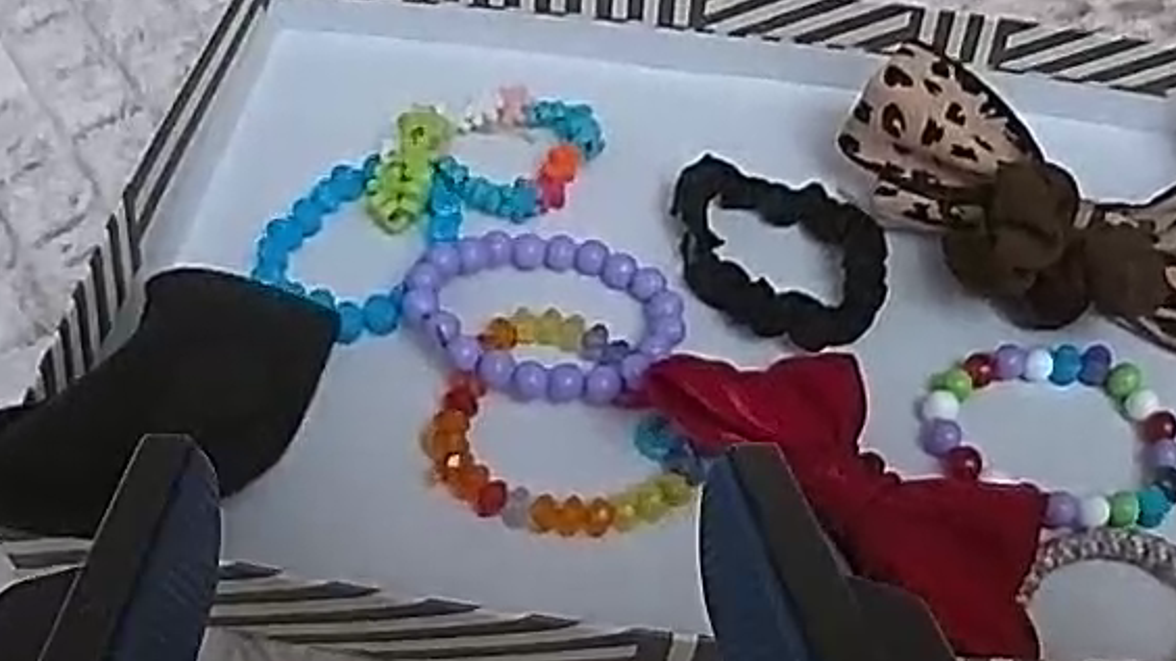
Trimming one side off the image so that the red bow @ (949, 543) stays in, which side goes, the right or left?
(A) right
(B) left
Answer: (B)
To remove the black scrunchie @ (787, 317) from the shot by discarding one half, right or left, which half goes?
(A) left
(B) right
Answer: (B)
If a gradient fades the image to black at its top edge, which of the red bow or the black scrunchie would be dimmed more?
(A) the red bow
(B) the black scrunchie
Answer: (B)
